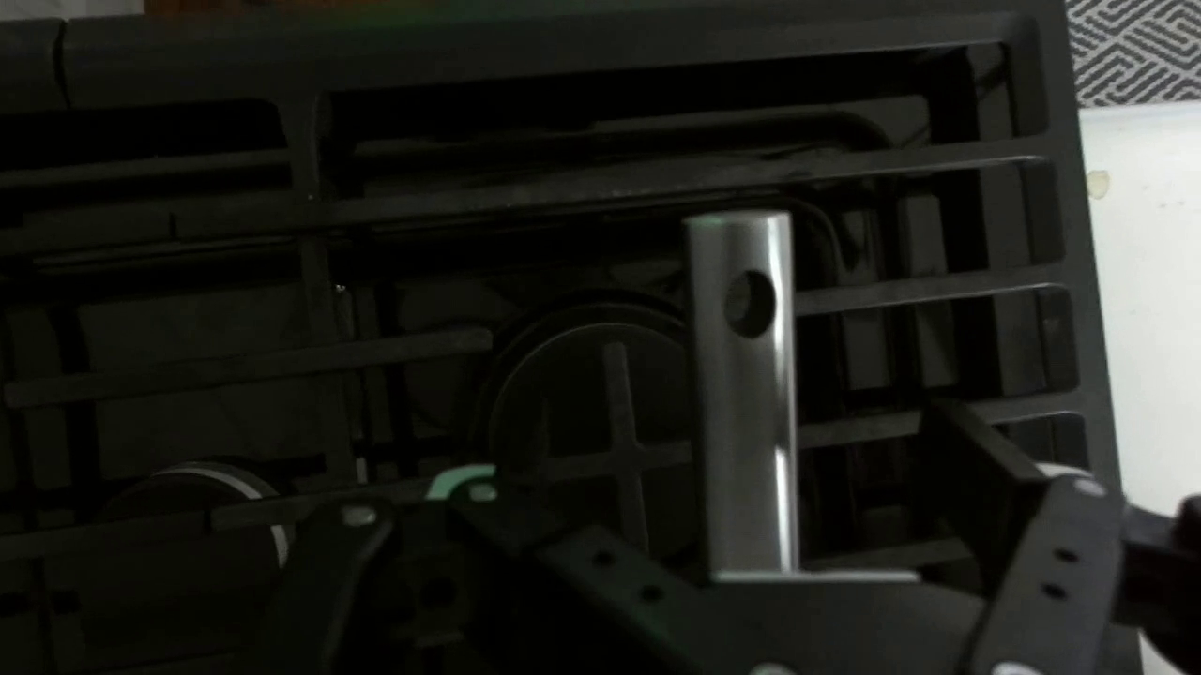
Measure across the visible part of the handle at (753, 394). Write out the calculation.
Physical size ≈ 2.2 cm
Edges: (698, 398), (795, 391)
Size in pixels = √((795 - 698)² + (398 - 391)²) = 97 px
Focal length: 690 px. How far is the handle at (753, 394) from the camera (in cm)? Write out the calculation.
Depth = focal length × physical size / size in pixels = 690 × 2.2 / 97 = 15.6 cm
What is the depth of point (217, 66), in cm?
24.1
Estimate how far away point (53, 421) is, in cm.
28.9
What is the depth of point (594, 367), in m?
0.294
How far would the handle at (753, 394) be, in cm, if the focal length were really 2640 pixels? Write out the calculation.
Depth = focal length × physical size / size in pixels = 2640 × 2.2 / 97 = 59.9 cm
